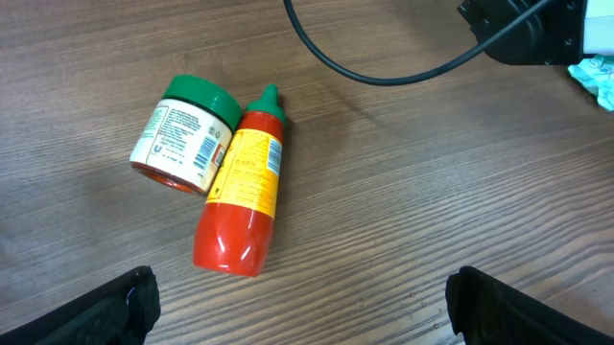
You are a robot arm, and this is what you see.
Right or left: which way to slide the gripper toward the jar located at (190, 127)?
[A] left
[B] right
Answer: A
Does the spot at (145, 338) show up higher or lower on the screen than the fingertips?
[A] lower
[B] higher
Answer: A
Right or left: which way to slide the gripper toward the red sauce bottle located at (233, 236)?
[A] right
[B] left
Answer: B
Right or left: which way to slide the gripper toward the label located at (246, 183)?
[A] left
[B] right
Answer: A
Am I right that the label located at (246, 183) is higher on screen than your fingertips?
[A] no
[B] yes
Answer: B
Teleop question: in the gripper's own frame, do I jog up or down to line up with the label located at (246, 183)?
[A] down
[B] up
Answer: A
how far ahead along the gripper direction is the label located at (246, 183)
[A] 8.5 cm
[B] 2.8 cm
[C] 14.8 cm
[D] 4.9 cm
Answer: C
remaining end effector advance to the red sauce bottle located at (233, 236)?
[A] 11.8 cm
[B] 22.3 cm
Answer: A
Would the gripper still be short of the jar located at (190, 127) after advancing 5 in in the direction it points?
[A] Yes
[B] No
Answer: A
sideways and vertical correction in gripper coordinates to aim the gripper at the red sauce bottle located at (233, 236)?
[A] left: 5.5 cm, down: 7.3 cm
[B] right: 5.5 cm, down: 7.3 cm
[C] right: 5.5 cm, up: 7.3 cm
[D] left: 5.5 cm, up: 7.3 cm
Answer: A
